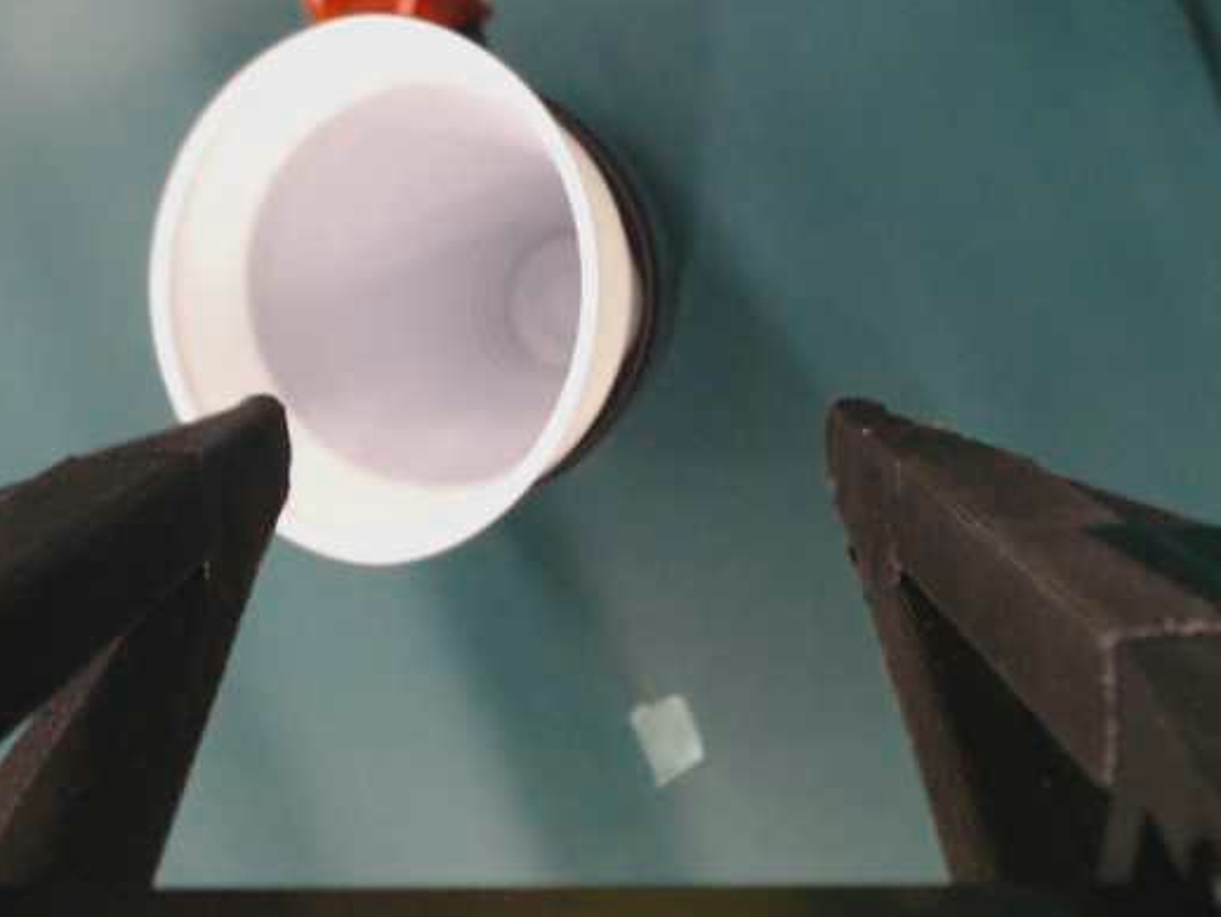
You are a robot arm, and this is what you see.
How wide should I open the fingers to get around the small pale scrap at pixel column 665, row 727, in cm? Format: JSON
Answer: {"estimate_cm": 1.3}
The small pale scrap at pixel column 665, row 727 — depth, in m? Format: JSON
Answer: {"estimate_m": 0.320}
